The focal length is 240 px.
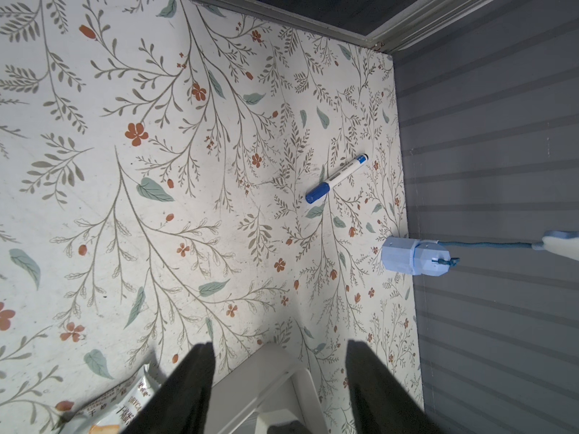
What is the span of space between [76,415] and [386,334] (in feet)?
1.511

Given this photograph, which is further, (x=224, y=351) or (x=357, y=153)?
(x=357, y=153)

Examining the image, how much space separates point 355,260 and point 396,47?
0.403 m

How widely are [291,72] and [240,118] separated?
4.15 inches

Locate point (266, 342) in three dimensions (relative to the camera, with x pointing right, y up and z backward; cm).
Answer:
(-3.0, -14.7, -30.4)

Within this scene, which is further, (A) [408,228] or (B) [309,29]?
(A) [408,228]

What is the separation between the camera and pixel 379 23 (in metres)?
0.461

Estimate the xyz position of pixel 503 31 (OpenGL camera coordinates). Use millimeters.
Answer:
(327, 266, -391)

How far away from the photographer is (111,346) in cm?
20.3

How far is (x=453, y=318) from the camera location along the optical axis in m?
0.521

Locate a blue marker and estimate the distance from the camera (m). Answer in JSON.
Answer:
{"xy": [338, 179], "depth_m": 0.363}

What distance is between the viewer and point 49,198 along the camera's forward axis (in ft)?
0.578

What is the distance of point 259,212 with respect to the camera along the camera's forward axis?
0.967 ft

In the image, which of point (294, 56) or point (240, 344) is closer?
point (240, 344)

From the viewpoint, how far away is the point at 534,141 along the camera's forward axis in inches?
15.32

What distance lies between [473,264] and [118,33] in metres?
0.611

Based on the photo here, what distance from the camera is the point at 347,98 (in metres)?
0.393

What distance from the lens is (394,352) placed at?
0.493 m
